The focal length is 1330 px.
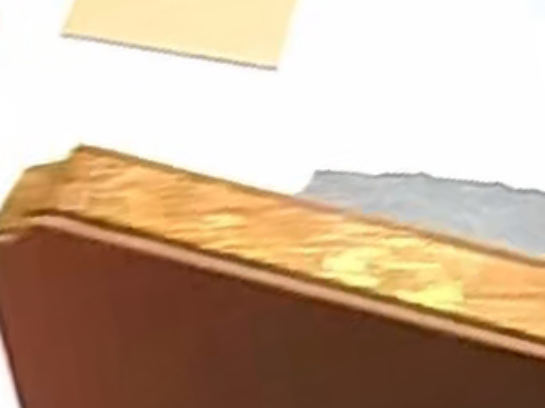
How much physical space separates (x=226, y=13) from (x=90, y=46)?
6.0 centimetres

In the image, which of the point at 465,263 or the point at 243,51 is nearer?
the point at 465,263

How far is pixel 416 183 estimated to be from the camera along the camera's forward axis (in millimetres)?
515

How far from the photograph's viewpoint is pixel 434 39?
56.3 cm

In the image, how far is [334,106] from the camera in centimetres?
54.0

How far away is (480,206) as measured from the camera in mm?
507

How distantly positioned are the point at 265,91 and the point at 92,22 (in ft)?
0.265

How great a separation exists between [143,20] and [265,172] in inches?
3.74

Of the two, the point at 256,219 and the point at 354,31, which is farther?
the point at 354,31

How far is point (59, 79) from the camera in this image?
535 millimetres

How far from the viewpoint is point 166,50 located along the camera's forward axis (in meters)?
0.554

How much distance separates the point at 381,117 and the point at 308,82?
35 mm

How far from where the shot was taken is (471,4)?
0.578 m

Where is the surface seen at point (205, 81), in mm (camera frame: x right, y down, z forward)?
(-28, -51, 546)

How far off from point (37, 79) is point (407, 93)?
151 millimetres

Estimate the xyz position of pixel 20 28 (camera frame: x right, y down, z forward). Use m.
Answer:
(-0.107, -0.075, 0.562)

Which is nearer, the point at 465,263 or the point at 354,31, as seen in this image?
the point at 465,263

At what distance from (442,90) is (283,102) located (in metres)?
0.066

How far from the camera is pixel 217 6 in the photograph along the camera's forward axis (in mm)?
568

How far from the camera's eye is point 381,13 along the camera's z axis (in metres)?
0.571

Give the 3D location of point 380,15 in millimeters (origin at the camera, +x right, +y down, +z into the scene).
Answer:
(46, -81, 571)
